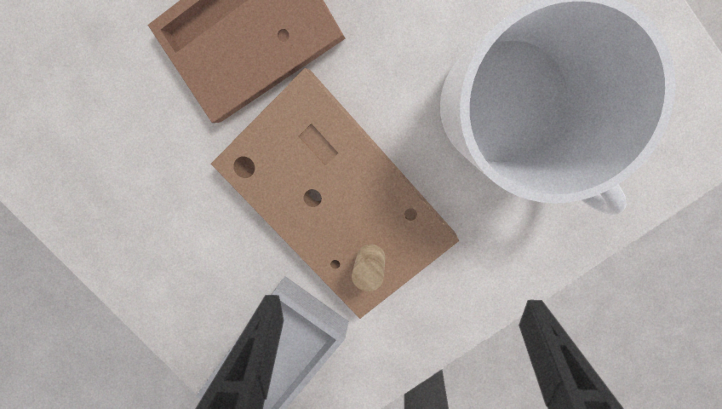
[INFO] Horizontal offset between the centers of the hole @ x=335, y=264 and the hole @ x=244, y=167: 10.4 cm
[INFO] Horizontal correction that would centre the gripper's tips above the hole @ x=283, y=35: 14.3 cm
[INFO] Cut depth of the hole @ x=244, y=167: 1.9 cm
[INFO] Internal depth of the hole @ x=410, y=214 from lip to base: 0.5 cm
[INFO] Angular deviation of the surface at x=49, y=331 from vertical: 0 degrees
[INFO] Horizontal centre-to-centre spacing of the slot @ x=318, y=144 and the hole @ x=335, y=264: 9.5 cm
